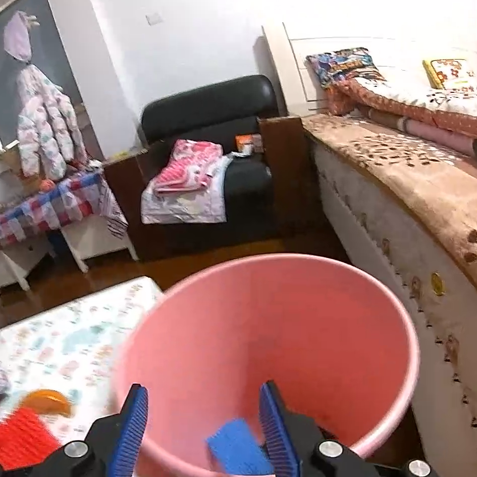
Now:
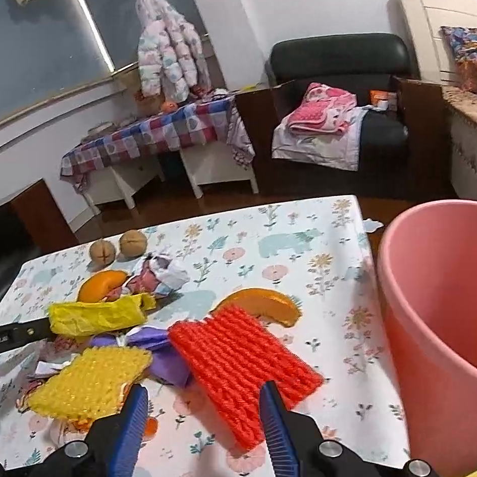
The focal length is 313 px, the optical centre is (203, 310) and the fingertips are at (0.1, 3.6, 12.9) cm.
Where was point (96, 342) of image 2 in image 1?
out of view
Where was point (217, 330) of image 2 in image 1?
[10, 430]
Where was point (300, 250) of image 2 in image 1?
[90, 344]
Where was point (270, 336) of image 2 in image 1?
[45, 430]
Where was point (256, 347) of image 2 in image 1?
[32, 441]
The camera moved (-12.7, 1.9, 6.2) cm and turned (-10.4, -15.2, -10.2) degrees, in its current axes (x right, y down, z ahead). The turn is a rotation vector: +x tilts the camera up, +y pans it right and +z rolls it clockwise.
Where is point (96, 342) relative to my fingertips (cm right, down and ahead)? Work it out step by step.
Same point in image 1: out of view, so can't triangulate
Estimated depth ≈ 25.1 cm
Right of the camera ≈ -9.0 cm
Down from the camera ≈ 2.7 cm
Offset = (right, down, depth) - fingertips = (-9.0, 2.7, 25.1) - (0.1, 3.6, 12.9) = (-9.1, -0.9, 12.2) cm
Between the fingers? no
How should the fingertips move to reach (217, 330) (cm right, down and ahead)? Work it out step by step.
Same point in image 1: (10, 430)
Lens distortion: too large to triangulate
Estimated depth ≈ 20.9 cm
Right of the camera = (x - centre x) × depth / focal length = (217 - 203) × 20.9 / 313 = 0.9 cm
Down from the camera = (y - centre y) × depth / focal length = (330 - 310) × 20.9 / 313 = 1.3 cm
Offset = (right, down, depth) - fingertips = (0.9, 1.3, 20.9) - (0.1, 3.6, 12.9) = (0.8, -2.3, 8.0) cm
Between the fingers? no
